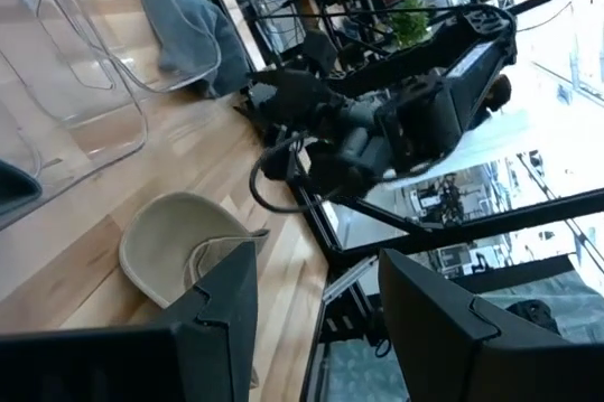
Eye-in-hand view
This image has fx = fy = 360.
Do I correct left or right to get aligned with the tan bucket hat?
Left.
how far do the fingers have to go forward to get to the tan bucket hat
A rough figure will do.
29 cm.
